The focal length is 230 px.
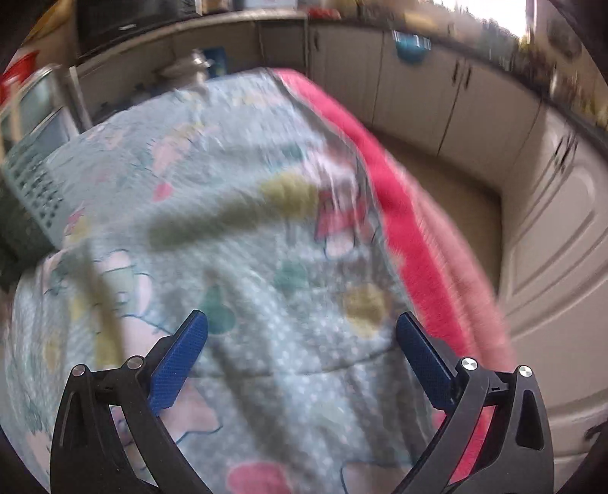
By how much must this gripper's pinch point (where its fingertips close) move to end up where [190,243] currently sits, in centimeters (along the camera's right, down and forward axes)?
(-6.9, -4.0, 0.3)

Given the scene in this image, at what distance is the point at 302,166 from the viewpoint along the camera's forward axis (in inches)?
6.47

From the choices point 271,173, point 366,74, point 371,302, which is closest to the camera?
point 371,302

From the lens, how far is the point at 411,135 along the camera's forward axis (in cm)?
102.4

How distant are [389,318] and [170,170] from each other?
207mm

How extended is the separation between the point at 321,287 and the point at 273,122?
7.52 inches

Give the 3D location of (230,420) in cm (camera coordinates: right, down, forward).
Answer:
(-3.2, 7.7, 8.1)

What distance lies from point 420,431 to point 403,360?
4.0 cm

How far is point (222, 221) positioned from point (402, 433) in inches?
5.97

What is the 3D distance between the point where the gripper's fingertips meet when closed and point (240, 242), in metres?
0.06

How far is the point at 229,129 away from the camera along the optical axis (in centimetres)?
21.9

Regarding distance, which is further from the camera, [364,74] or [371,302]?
[364,74]

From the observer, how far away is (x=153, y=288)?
115 mm

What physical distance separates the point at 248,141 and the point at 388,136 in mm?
1189

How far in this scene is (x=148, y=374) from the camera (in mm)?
59

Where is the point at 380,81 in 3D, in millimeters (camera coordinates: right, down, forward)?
(391, -841, 894)

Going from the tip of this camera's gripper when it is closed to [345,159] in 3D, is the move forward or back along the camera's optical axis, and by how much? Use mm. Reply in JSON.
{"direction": "forward", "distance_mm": 37}

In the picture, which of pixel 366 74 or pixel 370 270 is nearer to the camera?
pixel 370 270

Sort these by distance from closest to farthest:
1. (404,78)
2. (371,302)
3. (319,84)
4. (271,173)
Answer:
(371,302) → (271,173) → (404,78) → (319,84)

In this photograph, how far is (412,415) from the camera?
3.15 inches

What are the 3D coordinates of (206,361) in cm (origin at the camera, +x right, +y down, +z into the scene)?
(-4.5, 5.3, 9.6)

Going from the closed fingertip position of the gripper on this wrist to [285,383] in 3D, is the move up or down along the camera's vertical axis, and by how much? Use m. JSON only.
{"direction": "down", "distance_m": 0.022}

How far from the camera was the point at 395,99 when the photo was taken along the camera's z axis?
3.039 ft

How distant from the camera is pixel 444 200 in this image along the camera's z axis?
0.90m

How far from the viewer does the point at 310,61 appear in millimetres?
1000

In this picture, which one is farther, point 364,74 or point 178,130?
point 364,74

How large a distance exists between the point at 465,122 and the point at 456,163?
241 mm
